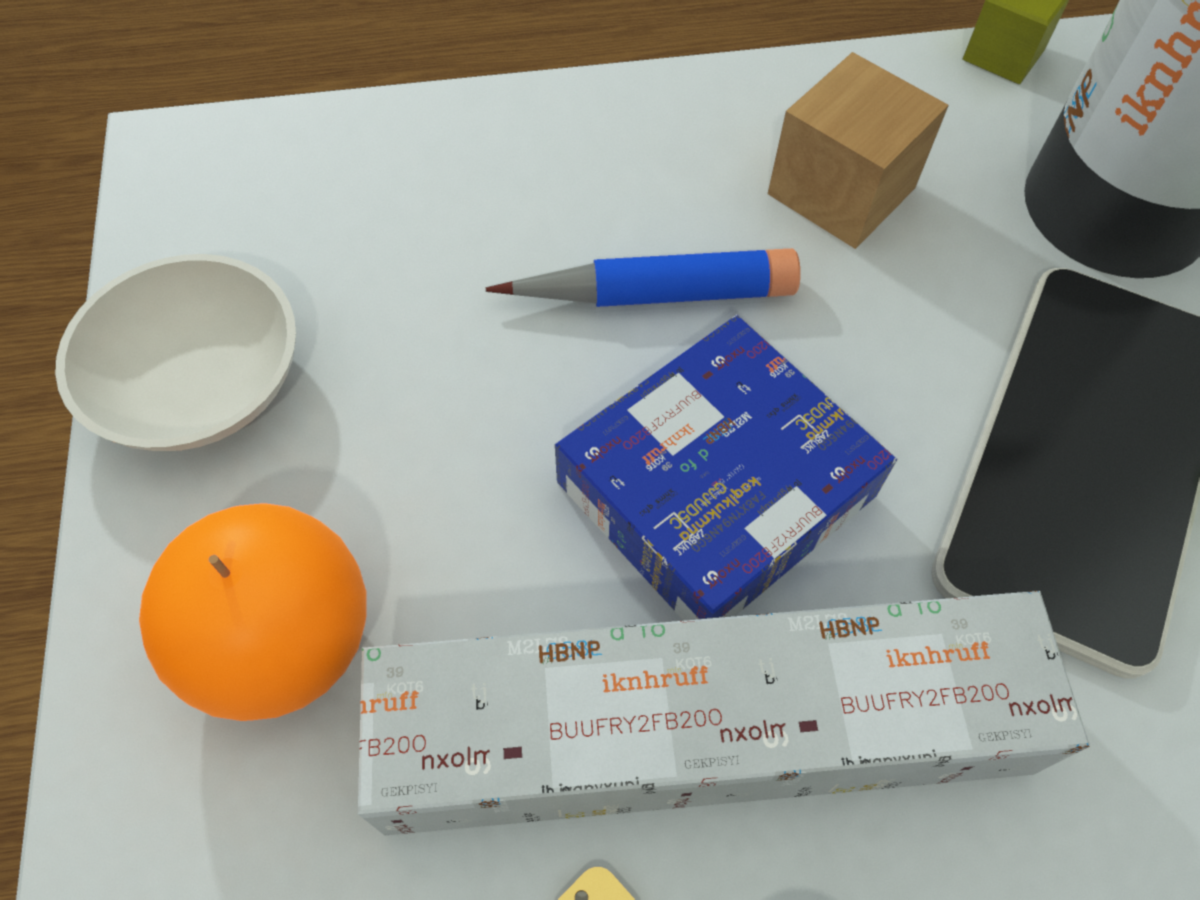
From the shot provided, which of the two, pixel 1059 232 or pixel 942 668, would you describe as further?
pixel 1059 232

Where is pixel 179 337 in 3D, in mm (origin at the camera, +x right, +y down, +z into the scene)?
(-158, -42, 373)

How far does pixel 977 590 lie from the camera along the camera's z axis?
0.322 m

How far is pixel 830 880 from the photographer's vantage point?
28.7cm

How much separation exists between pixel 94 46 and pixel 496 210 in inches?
59.97

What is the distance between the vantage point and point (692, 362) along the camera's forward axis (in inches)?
13.36

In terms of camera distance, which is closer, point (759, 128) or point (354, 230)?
point (354, 230)

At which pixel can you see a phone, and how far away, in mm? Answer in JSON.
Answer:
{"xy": [1086, 471], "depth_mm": 344}

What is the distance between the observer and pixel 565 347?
37.7 centimetres

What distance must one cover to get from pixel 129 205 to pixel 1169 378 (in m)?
0.412

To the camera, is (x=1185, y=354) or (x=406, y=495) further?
(x=1185, y=354)

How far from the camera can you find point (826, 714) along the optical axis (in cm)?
27.0

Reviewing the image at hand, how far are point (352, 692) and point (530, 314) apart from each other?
0.156 meters

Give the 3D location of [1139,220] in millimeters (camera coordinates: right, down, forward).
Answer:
(201, -86, 370)

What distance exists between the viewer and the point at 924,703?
0.272 meters

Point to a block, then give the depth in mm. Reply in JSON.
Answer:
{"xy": [854, 148], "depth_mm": 367}

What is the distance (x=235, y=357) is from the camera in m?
0.368

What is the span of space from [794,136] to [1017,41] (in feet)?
0.433

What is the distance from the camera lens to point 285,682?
27.2 centimetres
